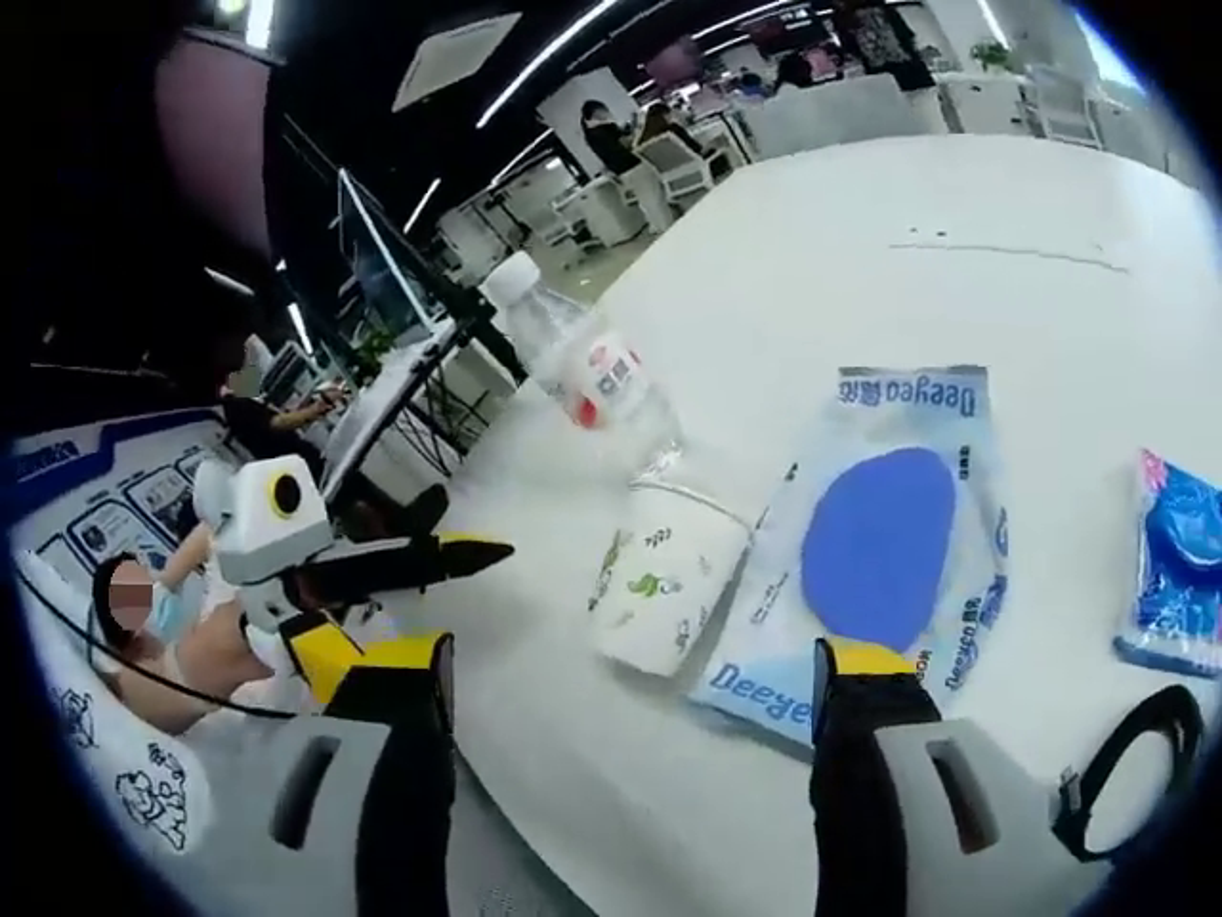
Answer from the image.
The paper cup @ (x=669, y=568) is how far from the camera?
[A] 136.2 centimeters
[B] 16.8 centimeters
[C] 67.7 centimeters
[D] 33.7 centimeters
[B] 16.8 centimeters
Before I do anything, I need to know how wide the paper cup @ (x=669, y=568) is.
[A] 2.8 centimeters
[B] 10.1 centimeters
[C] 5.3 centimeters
[C] 5.3 centimeters
